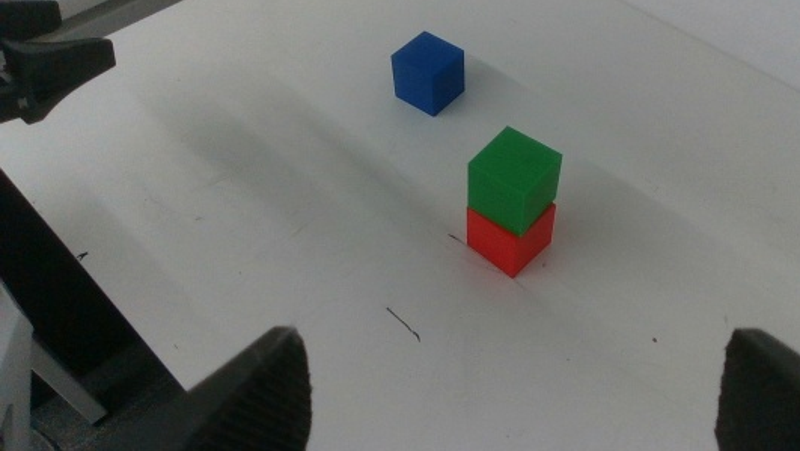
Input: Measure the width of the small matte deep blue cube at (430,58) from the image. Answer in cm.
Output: ~7.8cm
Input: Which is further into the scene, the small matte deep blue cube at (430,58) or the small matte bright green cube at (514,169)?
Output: the small matte deep blue cube
